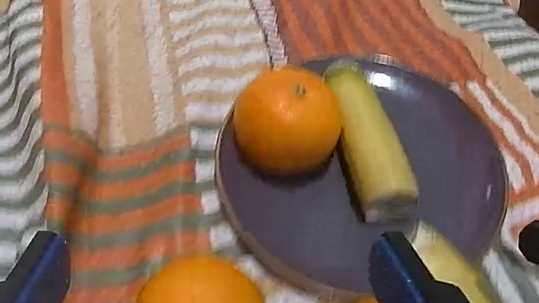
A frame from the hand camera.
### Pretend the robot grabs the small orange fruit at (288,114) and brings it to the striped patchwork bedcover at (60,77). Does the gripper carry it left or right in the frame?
left

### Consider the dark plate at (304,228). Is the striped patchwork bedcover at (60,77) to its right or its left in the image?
left

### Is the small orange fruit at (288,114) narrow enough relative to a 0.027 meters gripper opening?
no

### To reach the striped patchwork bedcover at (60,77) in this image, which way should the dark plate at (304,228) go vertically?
up

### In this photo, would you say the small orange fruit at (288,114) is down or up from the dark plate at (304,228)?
up

